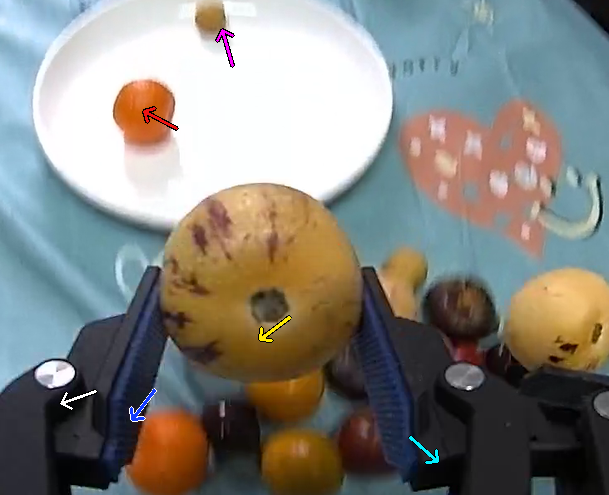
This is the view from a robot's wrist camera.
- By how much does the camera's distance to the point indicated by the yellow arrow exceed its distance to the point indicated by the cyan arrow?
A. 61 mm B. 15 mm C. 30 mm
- C. 30 mm
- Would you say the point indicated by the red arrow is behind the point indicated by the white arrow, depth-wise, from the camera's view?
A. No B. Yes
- B. Yes
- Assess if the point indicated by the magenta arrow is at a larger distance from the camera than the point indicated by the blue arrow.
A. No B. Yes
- B. Yes
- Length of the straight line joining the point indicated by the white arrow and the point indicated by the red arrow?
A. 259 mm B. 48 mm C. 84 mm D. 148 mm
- A. 259 mm
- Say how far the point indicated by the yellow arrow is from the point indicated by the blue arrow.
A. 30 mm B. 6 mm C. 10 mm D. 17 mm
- A. 30 mm
